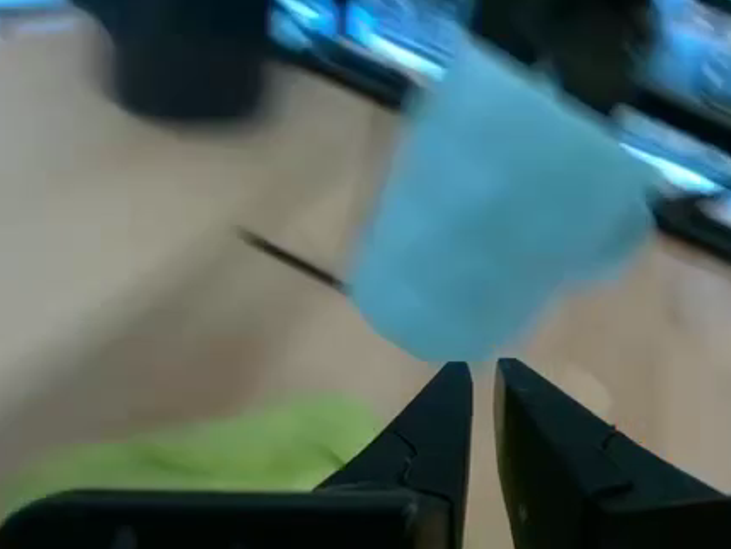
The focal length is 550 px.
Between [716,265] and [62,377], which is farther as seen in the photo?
[716,265]

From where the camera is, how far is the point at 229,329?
1.289 ft

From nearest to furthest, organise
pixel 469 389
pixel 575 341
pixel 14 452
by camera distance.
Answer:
pixel 469 389 < pixel 14 452 < pixel 575 341

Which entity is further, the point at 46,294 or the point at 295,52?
the point at 295,52

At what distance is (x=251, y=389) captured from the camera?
0.359m

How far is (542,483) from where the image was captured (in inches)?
2.78

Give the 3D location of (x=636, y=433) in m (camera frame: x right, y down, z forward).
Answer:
(0.203, 0.120, 0.388)

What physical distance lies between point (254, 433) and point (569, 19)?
0.840 ft

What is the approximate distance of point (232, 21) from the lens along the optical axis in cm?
25.8

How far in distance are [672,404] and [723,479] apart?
6.7cm

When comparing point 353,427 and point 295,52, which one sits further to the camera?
point 295,52

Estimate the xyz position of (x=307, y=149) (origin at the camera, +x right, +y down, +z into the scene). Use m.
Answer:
(-0.060, -0.133, 0.605)

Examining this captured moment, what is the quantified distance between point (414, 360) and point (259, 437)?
13.5 centimetres

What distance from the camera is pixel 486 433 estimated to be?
14.35 inches

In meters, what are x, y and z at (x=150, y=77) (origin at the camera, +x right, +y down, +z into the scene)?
(-0.099, -0.092, 0.274)

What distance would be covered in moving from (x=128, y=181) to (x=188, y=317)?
0.172 meters

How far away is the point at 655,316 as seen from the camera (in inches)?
19.79

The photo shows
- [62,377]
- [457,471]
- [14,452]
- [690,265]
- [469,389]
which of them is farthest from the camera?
[690,265]

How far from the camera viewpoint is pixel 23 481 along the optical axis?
0.962 feet

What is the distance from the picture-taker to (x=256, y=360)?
37.7 cm

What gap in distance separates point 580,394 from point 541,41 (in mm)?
291

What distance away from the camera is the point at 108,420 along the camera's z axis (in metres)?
0.326

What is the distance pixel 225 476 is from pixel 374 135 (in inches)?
18.23
